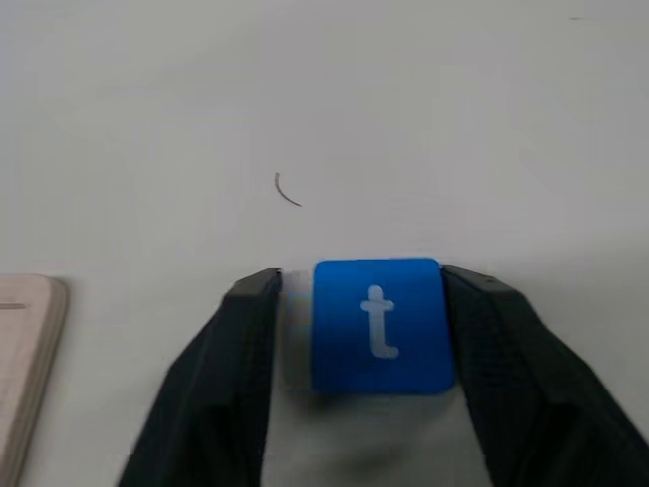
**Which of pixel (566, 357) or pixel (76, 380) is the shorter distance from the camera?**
pixel (566, 357)

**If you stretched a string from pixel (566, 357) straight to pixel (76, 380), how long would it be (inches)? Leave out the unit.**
4.3

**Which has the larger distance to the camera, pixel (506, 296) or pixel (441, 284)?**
pixel (441, 284)

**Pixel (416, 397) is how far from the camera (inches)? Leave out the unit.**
3.7

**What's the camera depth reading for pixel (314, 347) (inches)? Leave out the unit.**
3.6

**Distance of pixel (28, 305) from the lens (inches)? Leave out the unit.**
4.3

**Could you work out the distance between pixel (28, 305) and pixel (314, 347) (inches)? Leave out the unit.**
3.2

